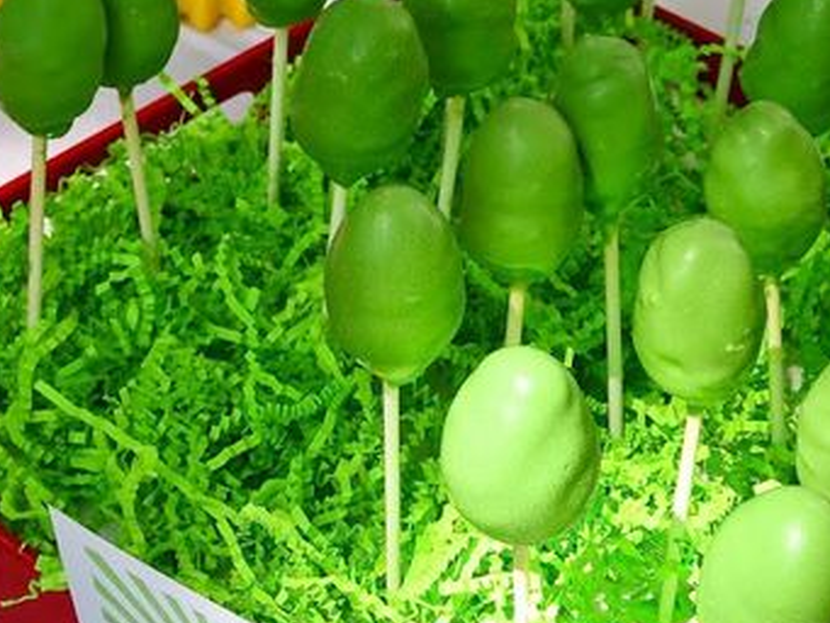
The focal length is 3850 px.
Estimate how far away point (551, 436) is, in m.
0.83
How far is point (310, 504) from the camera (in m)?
0.99
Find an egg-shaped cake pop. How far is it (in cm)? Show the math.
Position in the image: (519, 448)
Opposite edges: (517, 346), (524, 548)
Size in pixels = √((524 - 517)² + (548 - 346)²) = 202 px
Physical size ≈ 4.4 cm
Depth = focal length × physical size / size in pixels = 3850 × 4.4 / 202 = 83.9 cm
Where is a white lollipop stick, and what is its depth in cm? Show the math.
Position in the image: (393, 487)
Opposite edges: (393, 383), (393, 602)
Size in pixels = 602 - 383 = 219 px
Physical size ≈ 5.2 cm
Depth = focal length × physical size / size in pixels = 3850 × 5.2 / 219 = 91.4 cm
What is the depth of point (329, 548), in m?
0.97
